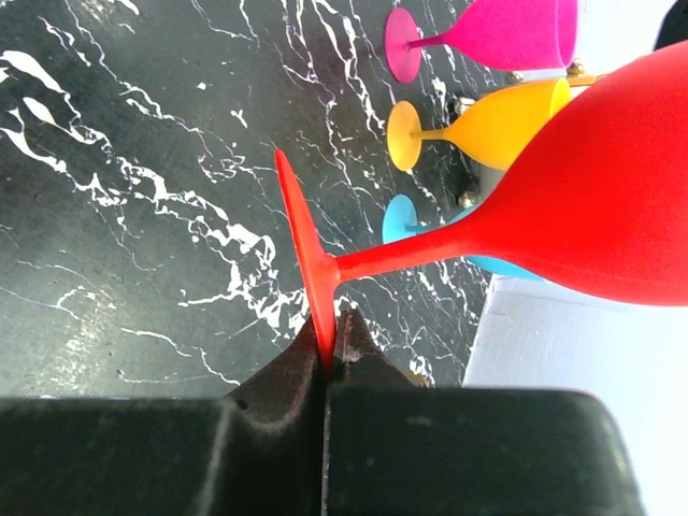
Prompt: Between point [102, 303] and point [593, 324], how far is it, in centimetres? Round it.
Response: 69 centimetres.

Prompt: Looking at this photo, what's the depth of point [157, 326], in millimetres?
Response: 292 millimetres.

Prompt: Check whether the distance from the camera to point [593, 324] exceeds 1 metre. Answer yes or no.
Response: No.

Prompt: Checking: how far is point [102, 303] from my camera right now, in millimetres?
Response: 263 millimetres.

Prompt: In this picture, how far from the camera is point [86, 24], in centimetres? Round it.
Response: 24 centimetres.

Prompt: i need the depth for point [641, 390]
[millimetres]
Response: 632 millimetres.

